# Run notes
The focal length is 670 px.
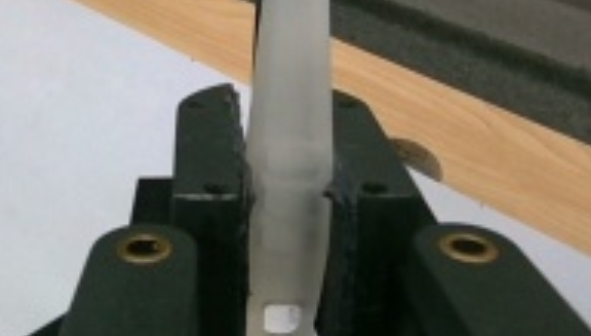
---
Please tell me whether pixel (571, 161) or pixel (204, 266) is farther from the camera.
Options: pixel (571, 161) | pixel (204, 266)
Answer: pixel (571, 161)
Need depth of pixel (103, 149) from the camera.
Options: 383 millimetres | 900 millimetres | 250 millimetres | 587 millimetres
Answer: 383 millimetres
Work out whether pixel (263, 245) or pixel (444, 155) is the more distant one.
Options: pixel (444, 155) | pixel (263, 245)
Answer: pixel (444, 155)
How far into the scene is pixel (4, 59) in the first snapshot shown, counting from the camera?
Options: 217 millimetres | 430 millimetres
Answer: 430 millimetres
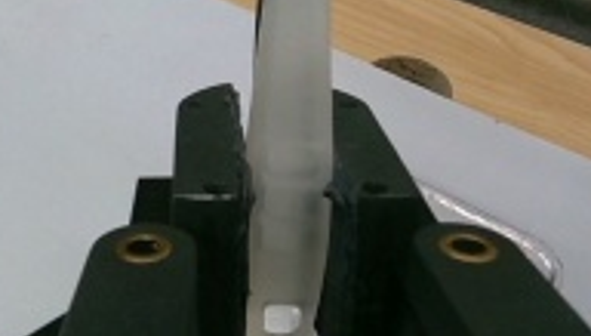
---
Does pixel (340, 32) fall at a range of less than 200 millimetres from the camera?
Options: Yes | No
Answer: No
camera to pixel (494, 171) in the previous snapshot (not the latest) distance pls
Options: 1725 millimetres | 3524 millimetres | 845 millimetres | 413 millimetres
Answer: 413 millimetres
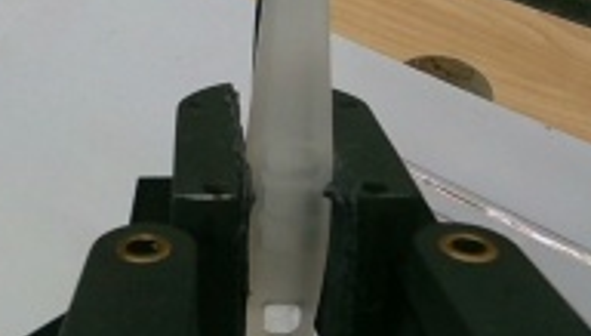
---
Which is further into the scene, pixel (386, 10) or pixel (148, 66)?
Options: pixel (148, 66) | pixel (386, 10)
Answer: pixel (386, 10)
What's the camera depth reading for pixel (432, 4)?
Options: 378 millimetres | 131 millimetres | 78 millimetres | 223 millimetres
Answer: 378 millimetres
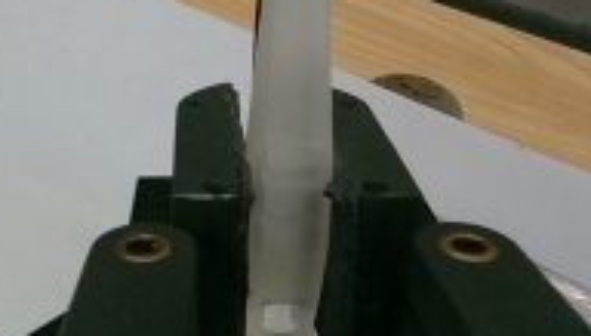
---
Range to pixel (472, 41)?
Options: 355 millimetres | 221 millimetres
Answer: 355 millimetres
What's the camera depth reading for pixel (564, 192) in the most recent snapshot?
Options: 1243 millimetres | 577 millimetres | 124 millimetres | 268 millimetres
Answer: 268 millimetres
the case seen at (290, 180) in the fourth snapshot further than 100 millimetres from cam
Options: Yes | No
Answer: No
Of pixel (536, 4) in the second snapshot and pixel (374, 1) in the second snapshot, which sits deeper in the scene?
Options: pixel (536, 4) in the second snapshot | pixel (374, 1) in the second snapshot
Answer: pixel (536, 4) in the second snapshot
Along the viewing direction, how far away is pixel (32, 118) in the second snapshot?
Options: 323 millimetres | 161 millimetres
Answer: 323 millimetres
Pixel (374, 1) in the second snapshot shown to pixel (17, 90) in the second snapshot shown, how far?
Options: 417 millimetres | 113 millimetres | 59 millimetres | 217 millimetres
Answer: 217 millimetres
